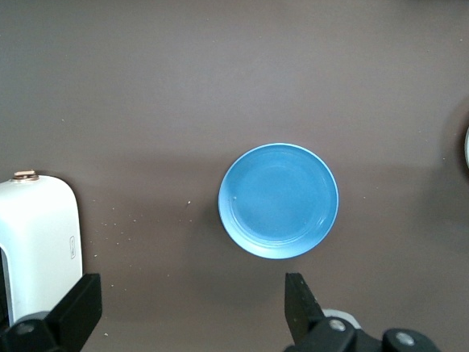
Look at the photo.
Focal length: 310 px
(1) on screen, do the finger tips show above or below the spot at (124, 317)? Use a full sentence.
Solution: The finger tips appear above the spot at (124, 317) in the 2D image.
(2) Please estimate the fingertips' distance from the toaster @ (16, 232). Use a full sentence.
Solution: Distance from the claw tips to the toaster @ (16, 232) is estimated at 33.3 cm.
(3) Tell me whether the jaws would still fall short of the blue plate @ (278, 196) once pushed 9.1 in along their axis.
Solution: Yep
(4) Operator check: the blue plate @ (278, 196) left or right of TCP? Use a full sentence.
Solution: The blue plate @ (278, 196) lies to the gripper's right.
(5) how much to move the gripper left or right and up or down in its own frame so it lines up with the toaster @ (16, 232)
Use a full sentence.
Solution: In the tool frame, pointing the fingers straight at the toaster @ (16, 232) calls for a shift of 24.1 cm left and 4.8 cm down.
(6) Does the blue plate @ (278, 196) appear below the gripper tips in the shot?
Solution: Nope.
